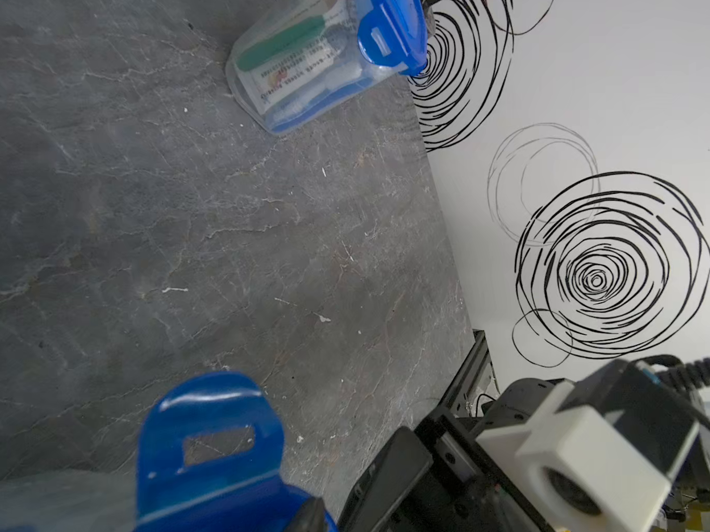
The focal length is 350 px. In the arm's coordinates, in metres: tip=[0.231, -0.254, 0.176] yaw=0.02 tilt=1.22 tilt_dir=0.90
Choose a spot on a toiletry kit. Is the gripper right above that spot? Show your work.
Toiletry kit: pixel (296, 74)
Going straight down, the gripper lands at: (111, 478)
Error right in the image: about 0.032 m
Error up in the image: about 0.259 m
Image right, in the arm's axes = (cos(yaw), sin(yaw)) = (cos(0.02), sin(0.02)) = (1.000, 0.020)
Image up, in the arm's axes = (-sin(yaw), cos(yaw)) = (-0.020, 1.000)
Move = error right * image right + error up * image up = 0.032 * (1.000, 0.020) + 0.259 * (-0.020, 1.000) = (0.027, 0.260) m
New position = tip + move = (0.231, -0.254) + (0.027, 0.260) = (0.258, 0.006) m
Length of the move = sqrt(0.027^2 + 0.260^2) = 0.261 m
Lined up (within 0.02 m)? 0.261 >= 0.02, so no
